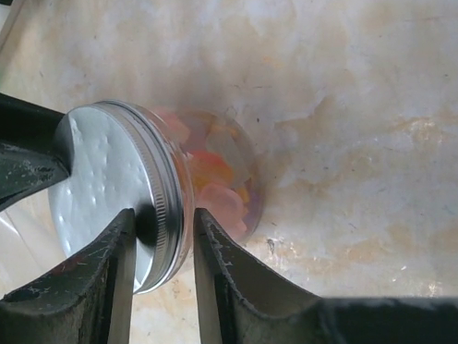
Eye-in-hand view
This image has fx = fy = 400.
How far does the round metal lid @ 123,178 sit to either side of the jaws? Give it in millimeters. left 17 millimeters
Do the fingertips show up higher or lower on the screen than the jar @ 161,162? lower
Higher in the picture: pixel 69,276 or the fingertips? the fingertips
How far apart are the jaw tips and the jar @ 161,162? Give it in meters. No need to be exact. 0.02 meters
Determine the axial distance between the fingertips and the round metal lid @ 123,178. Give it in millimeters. 13 millimeters
